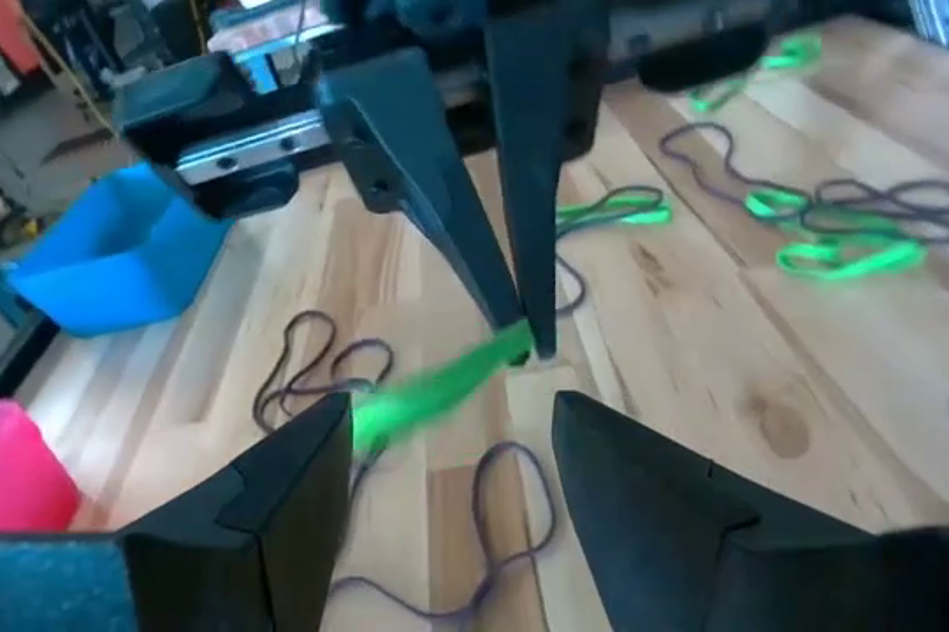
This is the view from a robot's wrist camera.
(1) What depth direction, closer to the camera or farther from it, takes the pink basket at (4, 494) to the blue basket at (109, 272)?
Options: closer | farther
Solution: farther
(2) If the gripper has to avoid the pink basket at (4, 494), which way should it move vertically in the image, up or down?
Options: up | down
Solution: up
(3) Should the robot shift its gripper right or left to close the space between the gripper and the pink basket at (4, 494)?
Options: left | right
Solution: left
